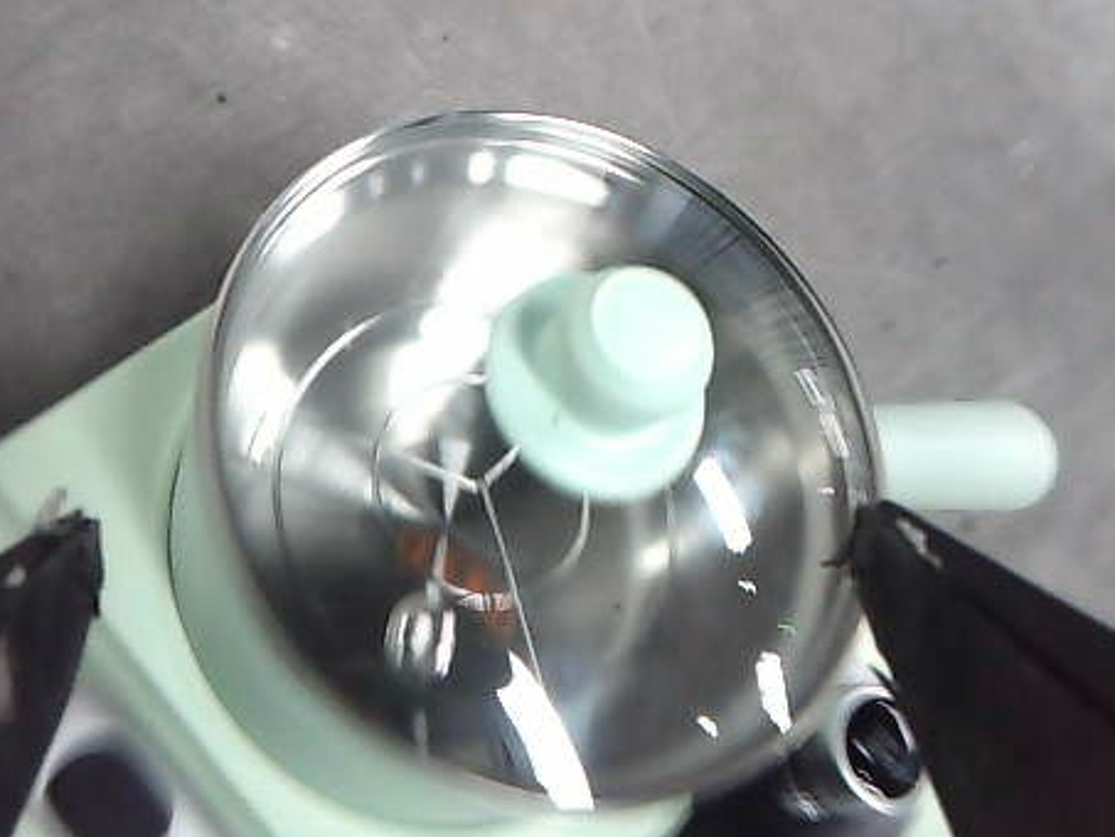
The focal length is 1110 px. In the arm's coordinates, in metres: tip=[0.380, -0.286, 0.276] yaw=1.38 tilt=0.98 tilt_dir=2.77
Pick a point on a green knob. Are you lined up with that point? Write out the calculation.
Green knob: pixel (609, 380)
Spot straight below the gripper: (342, 745)
Offset right in the picture ~ 0.040 m
Offset up in the picture ~ 0.058 m
Picture right, in the arm's axes = (cos(yaw), sin(yaw)) = (cos(1.38), sin(1.38)) = (0.190, 0.982)
Picture up, in the arm's axes = (-sin(yaw), cos(yaw)) = (-0.982, 0.190)
Move = offset right * picture right + offset up * picture up = 0.040 * (0.190, 0.982) + 0.058 * (-0.982, 0.190) = (-0.049, 0.050) m
Target = tip + move = (0.380, -0.286) + (-0.049, 0.050) = (0.331, -0.236) m
Distance to move = sqrt((-0.049)**2 + 0.050**2) = 0.070 m
Lined up (within 0.02 m)? 0.070 >= 0.02, so no
